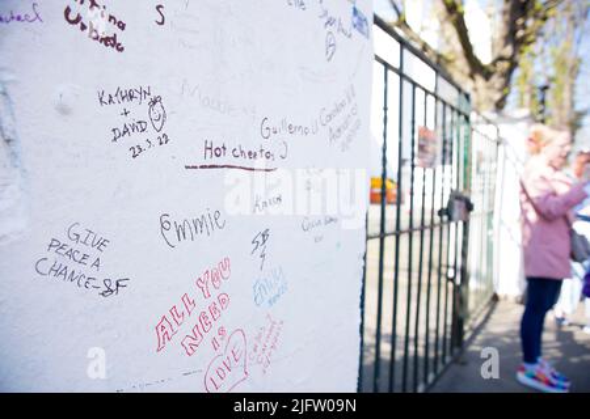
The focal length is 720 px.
From where the picture was taken, the pink hooded jacket is about 4.36 m away.
Measured in 3D, the distance from the dark trousers at (536,314) to the pink hooded jacket at (547,219) is 0.62 m.
The dark trousers sits 4.51 m from the camera.
The camera is separated from the spot at (219,211) by 2.63 m.
The z-distance from the camera to the spot at (169,53) is 2.46 m.
The distance from the camera to the spot at (108,37) is 2.35 m.
The camera is separated from the spot at (224,347) by 2.68 m.
A straight line from the spot at (169,53) to the spot at (219,211) would be 0.59 m long.
